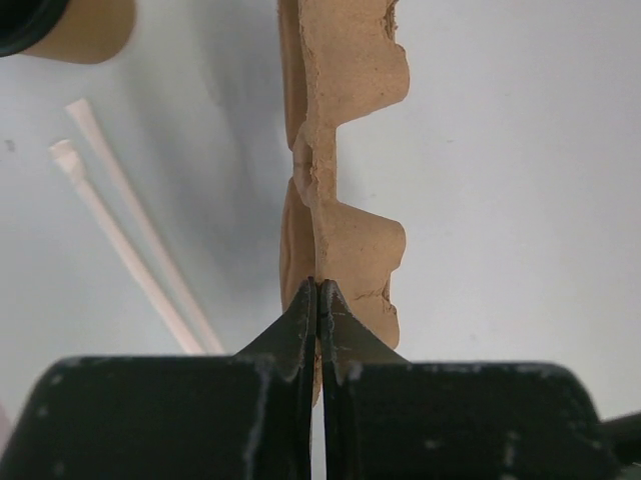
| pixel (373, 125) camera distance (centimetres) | 24.5 |
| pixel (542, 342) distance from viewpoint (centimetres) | 27.5 |
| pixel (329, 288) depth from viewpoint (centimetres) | 13.4 |
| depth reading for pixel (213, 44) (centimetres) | 23.7 |
